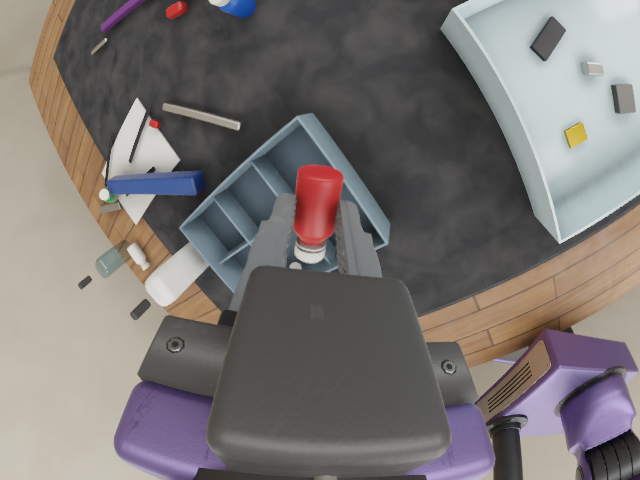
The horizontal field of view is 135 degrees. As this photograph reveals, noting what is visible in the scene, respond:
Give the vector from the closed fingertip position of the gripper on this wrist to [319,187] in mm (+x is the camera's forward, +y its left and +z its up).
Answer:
(-18, -2, 10)

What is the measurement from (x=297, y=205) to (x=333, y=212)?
0.02 m

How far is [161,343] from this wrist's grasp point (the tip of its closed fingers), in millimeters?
127

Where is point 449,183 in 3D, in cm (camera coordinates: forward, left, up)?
(27.7, -14.6, 6.4)

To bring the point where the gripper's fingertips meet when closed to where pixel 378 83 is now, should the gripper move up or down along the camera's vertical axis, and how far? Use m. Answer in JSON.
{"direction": "up", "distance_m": 0.144}

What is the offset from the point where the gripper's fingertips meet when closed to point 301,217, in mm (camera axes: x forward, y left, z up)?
(-5, 9, -6)

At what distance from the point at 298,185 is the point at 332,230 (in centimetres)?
3.7

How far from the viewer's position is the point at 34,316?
702 millimetres

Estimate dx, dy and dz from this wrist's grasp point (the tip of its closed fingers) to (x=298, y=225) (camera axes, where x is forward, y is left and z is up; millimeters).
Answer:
(-1, 11, -10)

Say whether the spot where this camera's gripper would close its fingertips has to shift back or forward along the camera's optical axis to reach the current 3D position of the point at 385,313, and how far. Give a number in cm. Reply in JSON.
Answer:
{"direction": "back", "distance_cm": 12.4}

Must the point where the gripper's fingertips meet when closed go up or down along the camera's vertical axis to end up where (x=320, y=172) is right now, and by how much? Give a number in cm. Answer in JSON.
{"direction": "up", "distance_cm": 2.0}

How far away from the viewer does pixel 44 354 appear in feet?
2.22

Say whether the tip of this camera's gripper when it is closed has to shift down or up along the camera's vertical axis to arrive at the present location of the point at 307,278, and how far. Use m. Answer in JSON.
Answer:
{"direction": "down", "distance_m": 0.026}

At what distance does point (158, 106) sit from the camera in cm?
32.2

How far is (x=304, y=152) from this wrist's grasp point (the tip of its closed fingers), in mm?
159

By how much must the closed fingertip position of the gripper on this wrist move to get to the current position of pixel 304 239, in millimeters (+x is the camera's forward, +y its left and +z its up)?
(5, 7, -19)

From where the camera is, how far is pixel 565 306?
0.31 meters

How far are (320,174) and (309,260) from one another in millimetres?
60

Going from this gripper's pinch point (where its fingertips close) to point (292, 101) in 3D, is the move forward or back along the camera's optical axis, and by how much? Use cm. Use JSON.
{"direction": "forward", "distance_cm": 11.2}

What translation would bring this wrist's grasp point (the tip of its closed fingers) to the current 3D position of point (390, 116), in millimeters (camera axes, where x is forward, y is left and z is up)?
(93, -77, 112)
